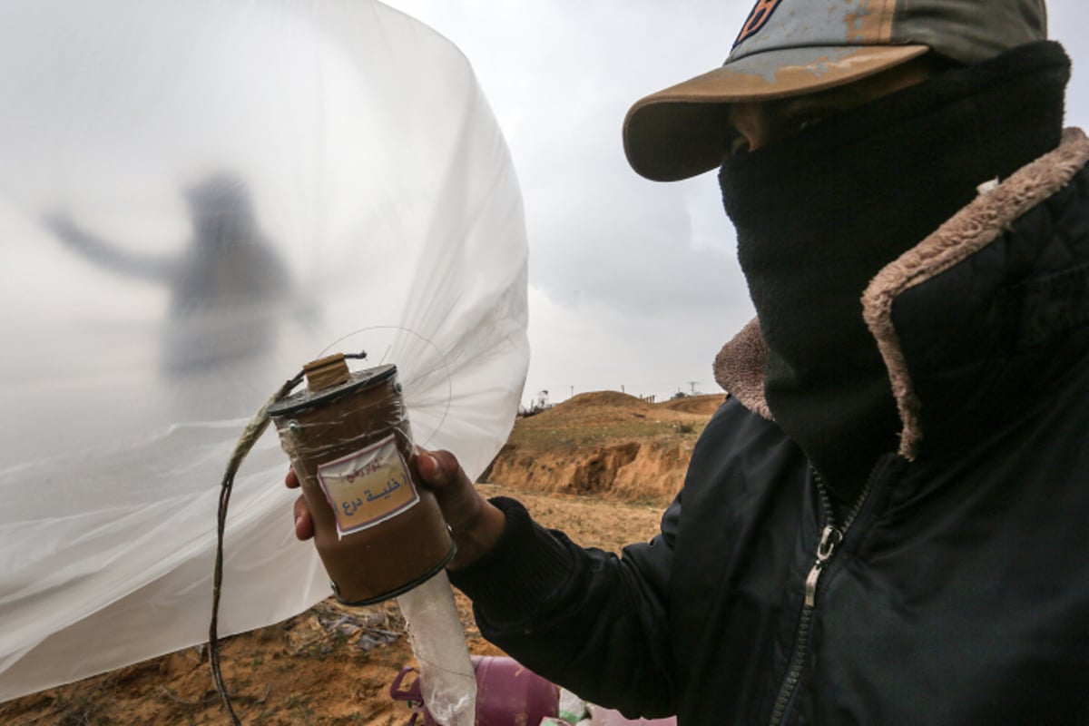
Query: Roughly how long would you say the brown stained can at 363,481 is? Report lengths in metres. Reply in plain English.
Result: The span of the brown stained can at 363,481 along its longest direction is 0.180 meters.
Query: Quick question, how long is the black face mask at 869,225? Report lengths in metres. Reply in plain English.
Result: Physically, the black face mask at 869,225 is about 0.301 meters in length.
Query: I'm wondering whether the sleeve cuff at 517,568 is less wide than 0.037 meters. True or false?
Result: False.
Query: Determine the physical width of the brown stained can at 363,481. Report lengths in metres. Reply in plain English.
Result: The brown stained can at 363,481 measures 0.083 meters across.
